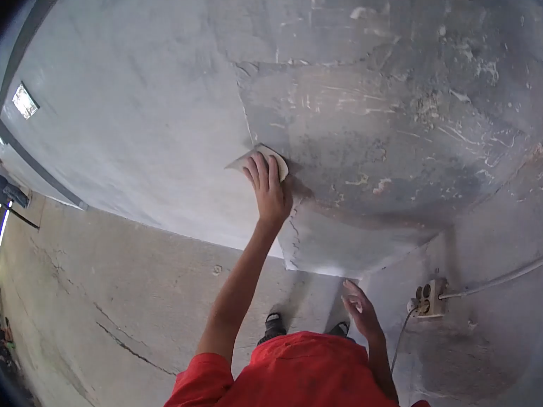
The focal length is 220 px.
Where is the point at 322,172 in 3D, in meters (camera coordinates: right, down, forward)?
(0.095, -0.059, 0.397)

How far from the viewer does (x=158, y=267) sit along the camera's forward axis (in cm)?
155.4

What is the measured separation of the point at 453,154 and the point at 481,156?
0.060 m

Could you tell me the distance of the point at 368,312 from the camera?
1.368 ft

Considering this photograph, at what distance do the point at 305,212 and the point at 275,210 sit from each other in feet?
0.502

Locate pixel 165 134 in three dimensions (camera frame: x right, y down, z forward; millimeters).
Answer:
(-281, -182, 502)

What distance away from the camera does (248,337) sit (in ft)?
4.081

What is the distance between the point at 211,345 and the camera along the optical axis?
30.4 centimetres

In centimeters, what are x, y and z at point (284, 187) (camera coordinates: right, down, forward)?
(2.6, -3.3, 43.3)

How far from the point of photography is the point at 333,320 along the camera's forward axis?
4.056 ft

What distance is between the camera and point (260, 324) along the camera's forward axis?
128.6cm

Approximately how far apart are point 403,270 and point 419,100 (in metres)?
0.703

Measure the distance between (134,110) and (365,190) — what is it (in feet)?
1.903

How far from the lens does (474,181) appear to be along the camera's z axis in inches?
10.60

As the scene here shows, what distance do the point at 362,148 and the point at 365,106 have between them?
84mm

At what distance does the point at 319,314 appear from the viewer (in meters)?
1.256

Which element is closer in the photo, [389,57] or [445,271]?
[389,57]

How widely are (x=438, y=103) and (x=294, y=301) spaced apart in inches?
54.27

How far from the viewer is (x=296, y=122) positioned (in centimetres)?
29.9
